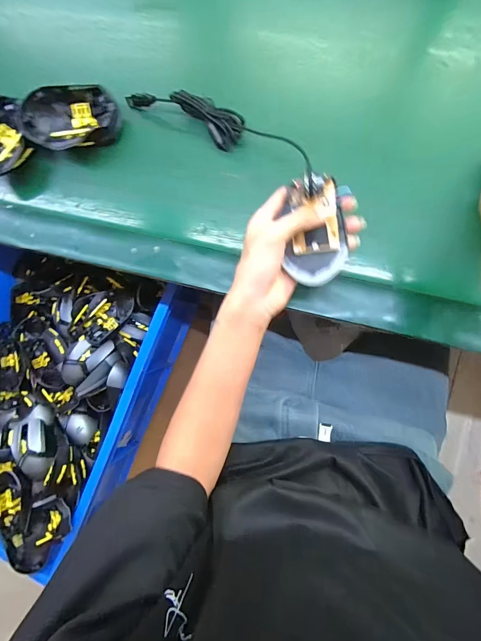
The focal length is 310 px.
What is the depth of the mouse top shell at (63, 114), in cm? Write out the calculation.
Edges: (17, 119), (120, 116)
True span ≈ 13.3 cm
Span in the image = √((120 − 17)² + (119 − 116)²) = 103 px
Depth = focal length × true span / span in the image = 310 × 13.3 / 103 = 40.0 cm
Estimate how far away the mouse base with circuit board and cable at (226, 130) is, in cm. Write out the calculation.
Edges: (144, 94), (326, 284)
True span ≈ 29.6 cm
Span in the image = √((326 − 144)² + (284 − 94)²) = 263 px
Depth = focal length × true span / span in the image = 310 × 29.6 / 263 = 34.9 cm
